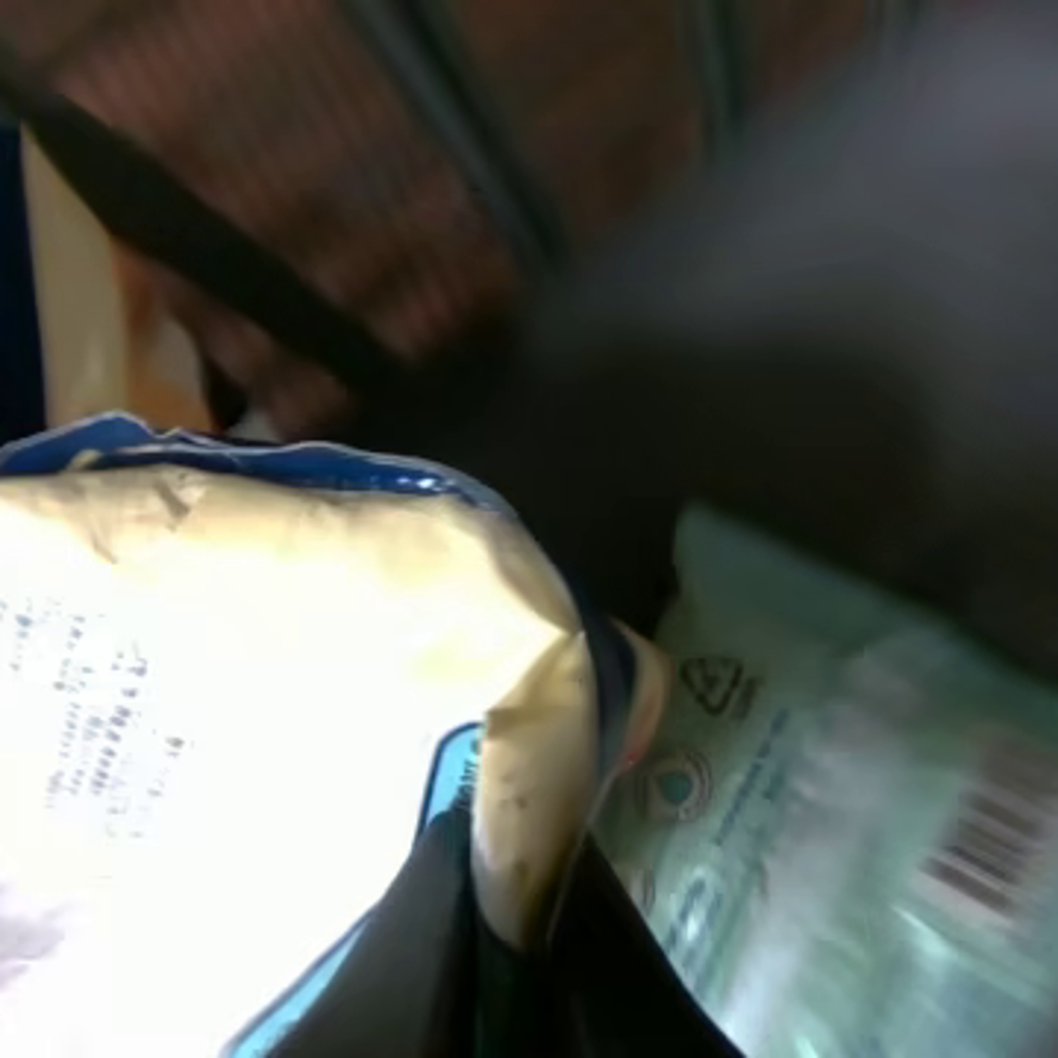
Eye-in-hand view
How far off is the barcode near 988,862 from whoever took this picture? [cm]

Roughly 14 cm.

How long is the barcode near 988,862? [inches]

around 1 in

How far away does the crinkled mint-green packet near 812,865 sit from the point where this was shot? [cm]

Estimated at 15 cm.

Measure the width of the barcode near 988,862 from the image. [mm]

About 14 mm.

